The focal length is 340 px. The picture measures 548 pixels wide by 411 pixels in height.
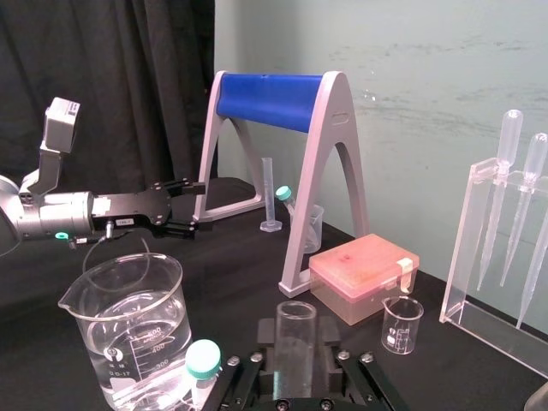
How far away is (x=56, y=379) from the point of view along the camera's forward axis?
1.117ft

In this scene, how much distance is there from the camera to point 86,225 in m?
0.411

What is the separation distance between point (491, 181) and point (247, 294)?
0.315 m

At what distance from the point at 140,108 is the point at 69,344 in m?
0.790

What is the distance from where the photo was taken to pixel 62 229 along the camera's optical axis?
0.404 metres

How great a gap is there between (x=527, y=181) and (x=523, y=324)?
0.179m

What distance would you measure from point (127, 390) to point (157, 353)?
36mm

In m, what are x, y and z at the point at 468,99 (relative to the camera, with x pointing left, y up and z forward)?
(-0.353, 0.206, 0.617)

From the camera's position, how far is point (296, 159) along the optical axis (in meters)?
1.077

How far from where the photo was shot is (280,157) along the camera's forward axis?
3.773ft

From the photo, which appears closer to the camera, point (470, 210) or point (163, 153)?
point (470, 210)

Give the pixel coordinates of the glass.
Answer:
(296,321)

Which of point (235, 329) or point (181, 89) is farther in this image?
point (181, 89)

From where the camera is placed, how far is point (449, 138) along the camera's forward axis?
0.665 m

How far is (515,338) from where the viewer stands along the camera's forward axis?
356 millimetres

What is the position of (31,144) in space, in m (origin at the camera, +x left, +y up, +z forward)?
(0.789, 0.214, 1.070)

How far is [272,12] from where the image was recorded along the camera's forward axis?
1.013 m

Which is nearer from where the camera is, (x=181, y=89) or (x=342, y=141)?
(x=342, y=141)
